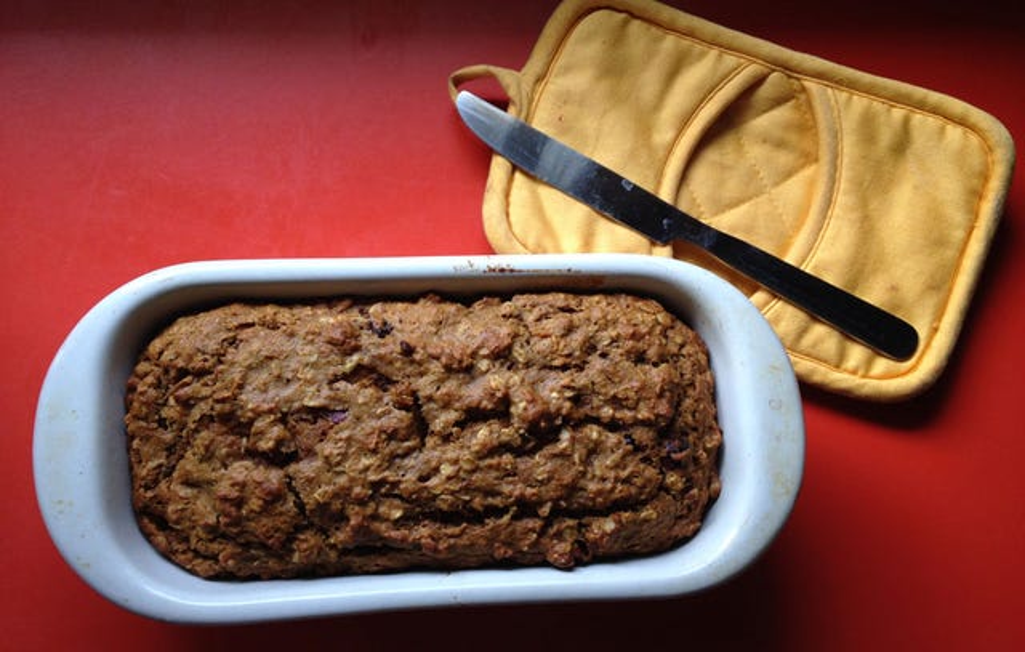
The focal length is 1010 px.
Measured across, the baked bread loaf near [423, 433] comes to 9.9cm.
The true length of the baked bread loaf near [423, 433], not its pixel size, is 22.0cm.
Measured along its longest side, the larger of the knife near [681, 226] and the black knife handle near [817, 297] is the knife.
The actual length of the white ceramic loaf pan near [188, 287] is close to 28.4cm.
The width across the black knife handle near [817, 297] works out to 1.5cm.
